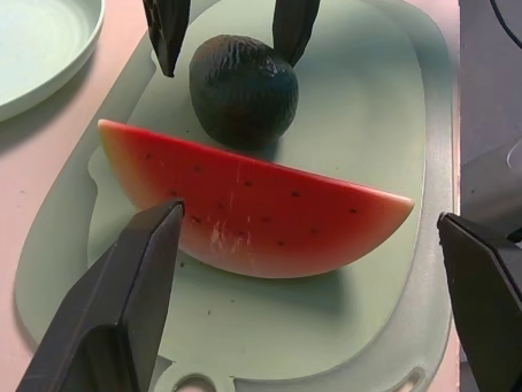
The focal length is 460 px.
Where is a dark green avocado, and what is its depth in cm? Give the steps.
Pixel: (244, 87)
Edges: (244, 37), (244, 148)
Size in the image = 148 - 37 = 111 px
Actual size ≈ 6.1 cm
Depth = focal length × actual size / size in the image = 460 × 6.1 / 111 = 25.3 cm
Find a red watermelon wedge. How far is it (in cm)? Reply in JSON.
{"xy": [262, 218], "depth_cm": 18.3}
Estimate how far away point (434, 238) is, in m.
0.23
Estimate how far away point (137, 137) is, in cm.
17.6
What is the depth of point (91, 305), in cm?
8.2
